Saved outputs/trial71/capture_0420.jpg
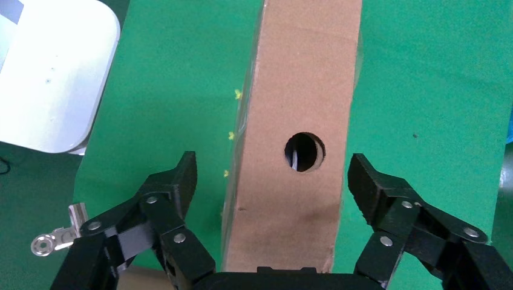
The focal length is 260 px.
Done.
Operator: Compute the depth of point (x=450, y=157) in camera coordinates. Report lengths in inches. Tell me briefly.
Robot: 15.4 inches or so.
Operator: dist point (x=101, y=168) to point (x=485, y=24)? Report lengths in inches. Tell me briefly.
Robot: approx 24.2 inches
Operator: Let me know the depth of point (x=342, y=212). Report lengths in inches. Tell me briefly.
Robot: Estimated at 15.0 inches.
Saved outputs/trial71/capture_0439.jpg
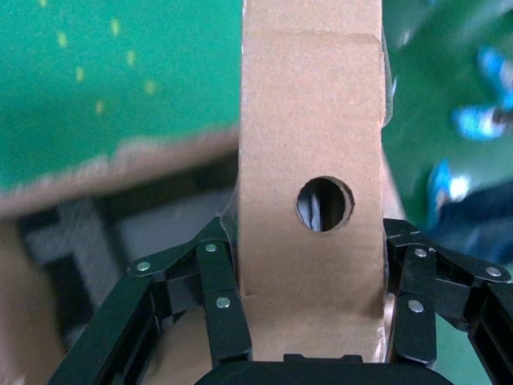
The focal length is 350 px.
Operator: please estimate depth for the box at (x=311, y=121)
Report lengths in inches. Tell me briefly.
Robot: About 4.7 inches from the camera.
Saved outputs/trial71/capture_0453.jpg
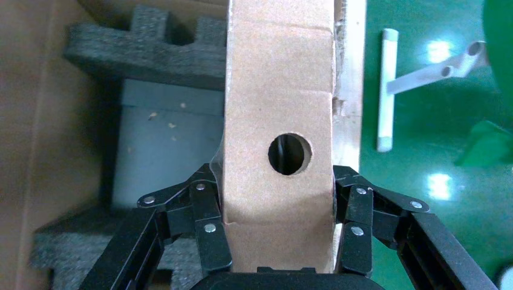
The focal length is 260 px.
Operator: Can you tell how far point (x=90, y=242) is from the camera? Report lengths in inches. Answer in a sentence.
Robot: The depth is 12.0 inches.
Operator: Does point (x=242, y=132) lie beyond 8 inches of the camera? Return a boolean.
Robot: False
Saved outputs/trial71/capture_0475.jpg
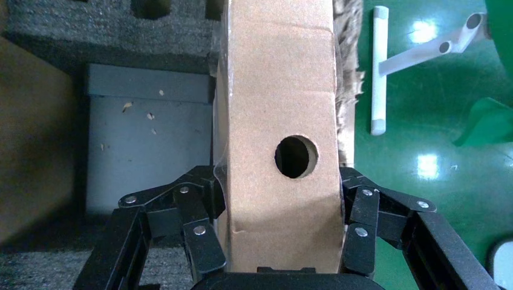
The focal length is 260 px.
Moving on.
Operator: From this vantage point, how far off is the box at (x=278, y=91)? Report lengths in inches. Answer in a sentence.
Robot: I'd estimate 4.6 inches.
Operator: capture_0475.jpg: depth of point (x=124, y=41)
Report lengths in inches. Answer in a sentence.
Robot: That's 10.8 inches.
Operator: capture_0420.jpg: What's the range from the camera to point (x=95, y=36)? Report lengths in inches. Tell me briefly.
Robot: Roughly 25.1 inches from the viewpoint.
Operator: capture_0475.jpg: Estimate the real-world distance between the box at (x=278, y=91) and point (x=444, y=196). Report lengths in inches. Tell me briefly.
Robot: Just about 60.0 inches.
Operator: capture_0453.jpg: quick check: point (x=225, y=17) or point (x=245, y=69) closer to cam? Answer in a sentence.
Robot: It's point (x=245, y=69).
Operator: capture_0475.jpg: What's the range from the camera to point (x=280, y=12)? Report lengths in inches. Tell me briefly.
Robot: 4.7 inches, roughly.
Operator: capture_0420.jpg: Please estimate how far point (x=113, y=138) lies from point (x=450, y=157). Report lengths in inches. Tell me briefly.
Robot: About 19.6 inches, straight-line.
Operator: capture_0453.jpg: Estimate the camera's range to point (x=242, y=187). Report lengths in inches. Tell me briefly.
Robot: About 4.5 inches from the camera.
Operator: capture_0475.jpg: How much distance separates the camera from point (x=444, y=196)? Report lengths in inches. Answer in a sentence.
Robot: I'd estimate 51.3 inches.
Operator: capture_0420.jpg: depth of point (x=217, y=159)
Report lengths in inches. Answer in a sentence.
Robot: The camera is 14.9 inches from point (x=217, y=159).
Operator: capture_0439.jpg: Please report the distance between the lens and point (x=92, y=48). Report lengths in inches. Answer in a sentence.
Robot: It's about 21.0 inches away.
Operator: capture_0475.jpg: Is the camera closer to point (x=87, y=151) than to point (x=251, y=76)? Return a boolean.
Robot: False
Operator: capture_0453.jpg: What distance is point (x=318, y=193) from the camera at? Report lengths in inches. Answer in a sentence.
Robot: Point (x=318, y=193) sits about 4.7 inches away.
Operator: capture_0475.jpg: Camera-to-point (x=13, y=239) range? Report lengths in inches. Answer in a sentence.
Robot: Its depth is about 10.3 inches.
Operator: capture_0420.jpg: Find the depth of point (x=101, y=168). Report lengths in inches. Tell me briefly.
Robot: 14.8 inches or so.
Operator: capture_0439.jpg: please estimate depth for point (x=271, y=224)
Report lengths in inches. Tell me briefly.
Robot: Roughly 4.6 inches.
